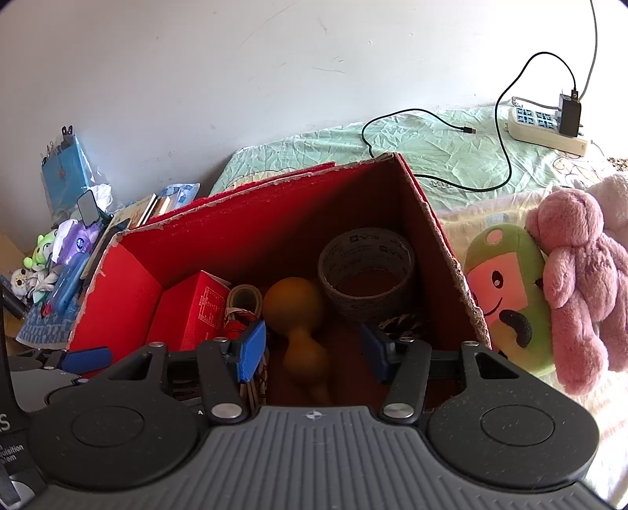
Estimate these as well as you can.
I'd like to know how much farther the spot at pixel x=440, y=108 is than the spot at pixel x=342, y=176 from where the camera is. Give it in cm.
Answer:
29.5 cm
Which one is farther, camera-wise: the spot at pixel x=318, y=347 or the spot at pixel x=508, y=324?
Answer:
The spot at pixel x=318, y=347
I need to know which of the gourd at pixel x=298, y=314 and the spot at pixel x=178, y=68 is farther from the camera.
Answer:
The spot at pixel x=178, y=68
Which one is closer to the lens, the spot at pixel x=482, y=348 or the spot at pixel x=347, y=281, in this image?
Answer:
The spot at pixel x=482, y=348
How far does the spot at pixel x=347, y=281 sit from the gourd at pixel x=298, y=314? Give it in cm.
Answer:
7.6 cm
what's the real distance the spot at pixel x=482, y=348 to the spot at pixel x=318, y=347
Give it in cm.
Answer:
16.0 cm
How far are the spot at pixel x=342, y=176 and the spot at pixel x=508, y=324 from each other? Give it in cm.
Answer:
16.7 cm
